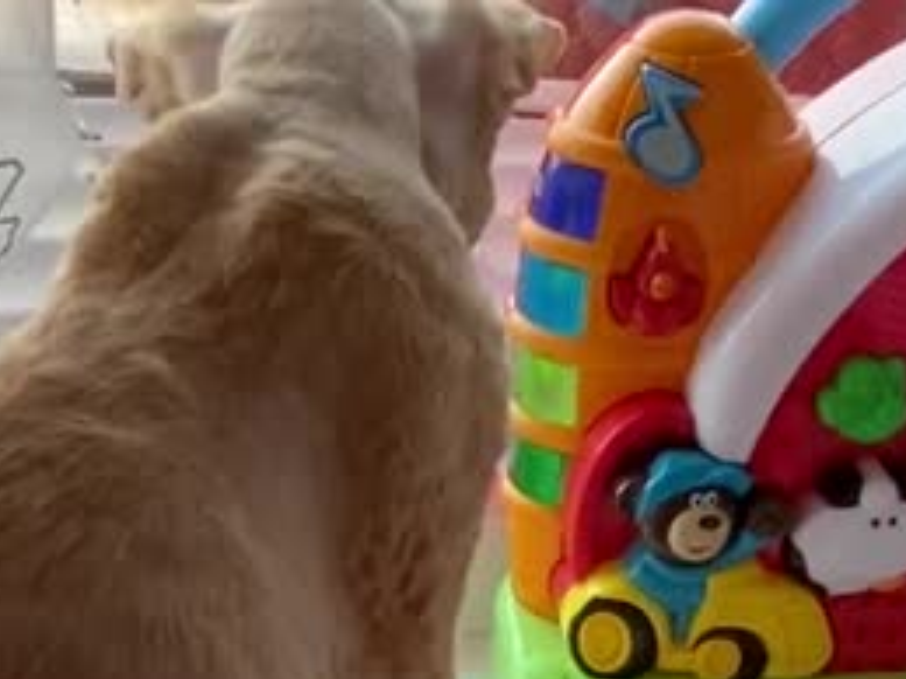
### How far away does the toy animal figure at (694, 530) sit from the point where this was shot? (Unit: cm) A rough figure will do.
132

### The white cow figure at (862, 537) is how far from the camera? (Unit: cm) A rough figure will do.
133

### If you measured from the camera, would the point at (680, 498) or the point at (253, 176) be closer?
point at (253, 176)

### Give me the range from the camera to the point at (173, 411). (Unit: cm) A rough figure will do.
107

